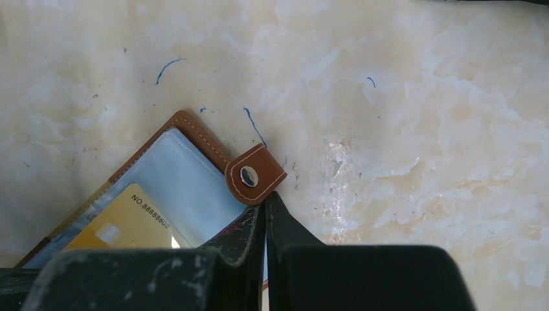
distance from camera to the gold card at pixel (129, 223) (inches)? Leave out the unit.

5.7

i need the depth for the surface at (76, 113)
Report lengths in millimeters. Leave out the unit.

147

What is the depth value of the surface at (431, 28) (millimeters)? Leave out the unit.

145

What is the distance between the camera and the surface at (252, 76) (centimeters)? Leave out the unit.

14.7

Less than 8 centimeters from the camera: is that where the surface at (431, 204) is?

no

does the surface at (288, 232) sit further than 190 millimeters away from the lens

no

